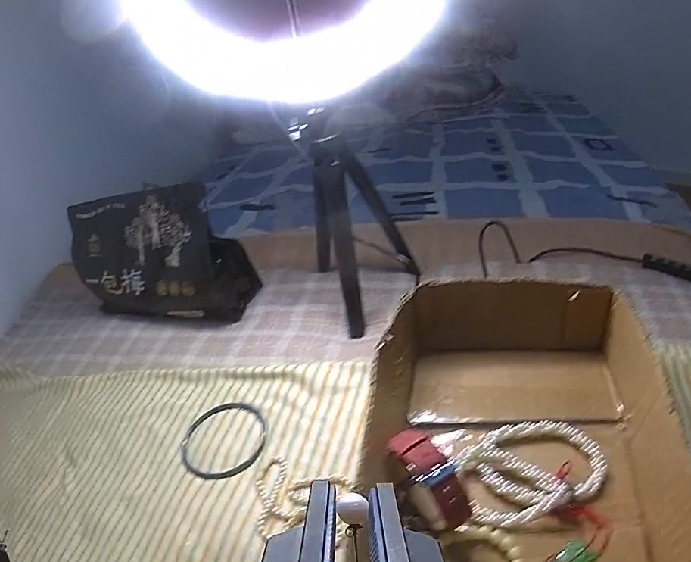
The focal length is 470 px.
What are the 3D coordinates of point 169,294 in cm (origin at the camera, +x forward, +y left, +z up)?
(47.5, 18.7, -0.9)

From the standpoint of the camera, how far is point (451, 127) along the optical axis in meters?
1.035

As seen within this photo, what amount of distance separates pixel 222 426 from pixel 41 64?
0.742m

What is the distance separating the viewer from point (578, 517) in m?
0.224

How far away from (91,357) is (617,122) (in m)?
1.702

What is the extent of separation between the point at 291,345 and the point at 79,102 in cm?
69.8

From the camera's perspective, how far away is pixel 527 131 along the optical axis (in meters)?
0.966

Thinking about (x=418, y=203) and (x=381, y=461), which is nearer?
(x=381, y=461)

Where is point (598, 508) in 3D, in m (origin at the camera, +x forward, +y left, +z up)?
(0.226, -0.154, -0.129)

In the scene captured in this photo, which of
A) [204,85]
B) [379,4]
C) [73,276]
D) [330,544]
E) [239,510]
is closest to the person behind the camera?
[330,544]

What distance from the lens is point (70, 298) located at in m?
0.612

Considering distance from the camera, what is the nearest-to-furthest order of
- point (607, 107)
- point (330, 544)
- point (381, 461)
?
point (330, 544) < point (381, 461) < point (607, 107)

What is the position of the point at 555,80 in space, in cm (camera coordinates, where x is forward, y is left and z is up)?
(138.6, -70.4, 71.8)

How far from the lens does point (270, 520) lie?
26.8cm

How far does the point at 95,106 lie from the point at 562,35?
1.382m

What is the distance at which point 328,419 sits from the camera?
0.336 meters

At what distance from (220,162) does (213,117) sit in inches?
5.71

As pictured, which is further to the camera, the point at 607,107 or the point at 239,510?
the point at 607,107

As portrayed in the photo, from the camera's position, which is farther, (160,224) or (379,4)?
(160,224)

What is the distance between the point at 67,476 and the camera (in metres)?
0.326

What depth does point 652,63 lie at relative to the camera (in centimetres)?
124.2

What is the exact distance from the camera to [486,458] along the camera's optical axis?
0.269 metres

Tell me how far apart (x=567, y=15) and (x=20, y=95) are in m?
1.520
